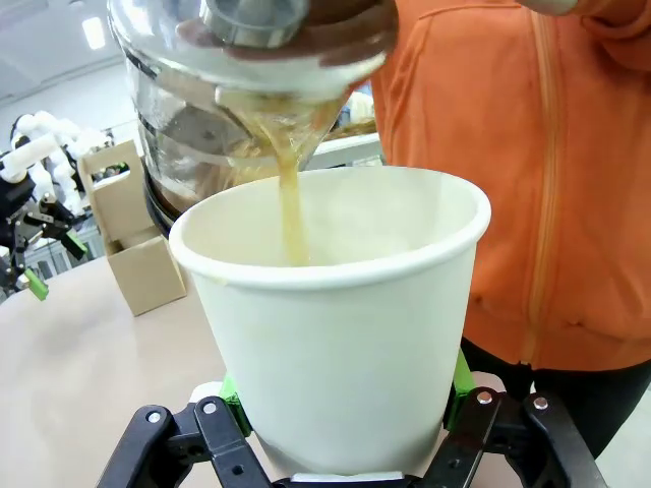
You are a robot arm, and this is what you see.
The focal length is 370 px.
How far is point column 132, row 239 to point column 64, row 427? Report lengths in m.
0.321

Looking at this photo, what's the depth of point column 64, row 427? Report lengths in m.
0.266

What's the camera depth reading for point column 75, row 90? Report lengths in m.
4.715

